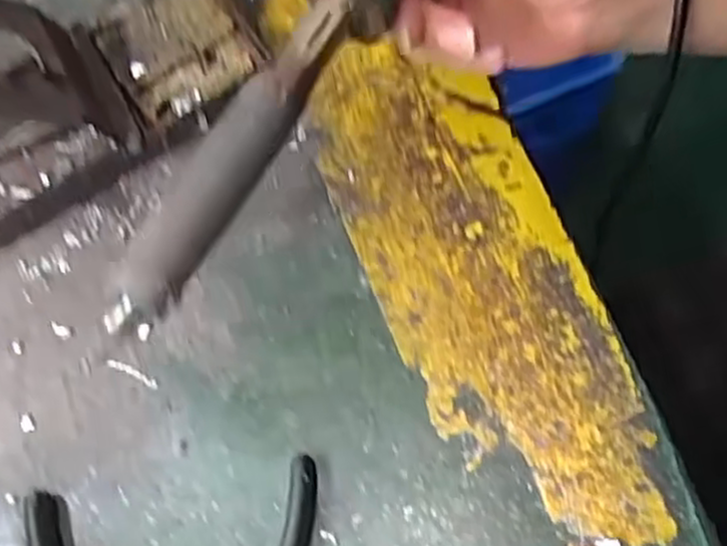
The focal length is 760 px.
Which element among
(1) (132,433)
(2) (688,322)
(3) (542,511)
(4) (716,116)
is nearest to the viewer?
(3) (542,511)

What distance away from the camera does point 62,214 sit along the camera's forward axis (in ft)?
1.22

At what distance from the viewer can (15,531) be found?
0.31m

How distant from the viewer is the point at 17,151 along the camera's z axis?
1.266 ft

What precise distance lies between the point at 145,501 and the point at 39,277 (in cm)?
11.8

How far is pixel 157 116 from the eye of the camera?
1.228 feet

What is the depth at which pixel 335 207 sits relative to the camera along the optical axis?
1.201 ft

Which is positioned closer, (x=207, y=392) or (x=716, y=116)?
(x=207, y=392)

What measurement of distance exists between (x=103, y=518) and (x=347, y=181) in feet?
0.60

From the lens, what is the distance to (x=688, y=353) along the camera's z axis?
403 millimetres

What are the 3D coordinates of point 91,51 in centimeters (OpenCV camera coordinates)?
(-12.0, -9.5, 37.9)

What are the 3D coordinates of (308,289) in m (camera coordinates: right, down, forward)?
(-0.024, 0.009, 0.349)

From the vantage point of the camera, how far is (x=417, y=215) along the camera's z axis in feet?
1.18

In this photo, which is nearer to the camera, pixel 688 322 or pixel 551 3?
pixel 551 3

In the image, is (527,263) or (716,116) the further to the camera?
(716,116)

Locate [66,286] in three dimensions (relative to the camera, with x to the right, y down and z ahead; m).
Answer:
(-0.132, 0.009, 0.360)

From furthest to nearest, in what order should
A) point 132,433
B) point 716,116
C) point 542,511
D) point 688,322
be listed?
1. point 716,116
2. point 688,322
3. point 132,433
4. point 542,511

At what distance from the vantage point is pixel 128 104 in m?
0.38

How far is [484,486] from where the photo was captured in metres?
0.30

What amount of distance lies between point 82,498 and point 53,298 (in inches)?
3.67

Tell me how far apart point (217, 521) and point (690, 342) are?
0.27 metres

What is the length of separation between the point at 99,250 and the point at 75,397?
70 mm

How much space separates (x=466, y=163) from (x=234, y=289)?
121 millimetres
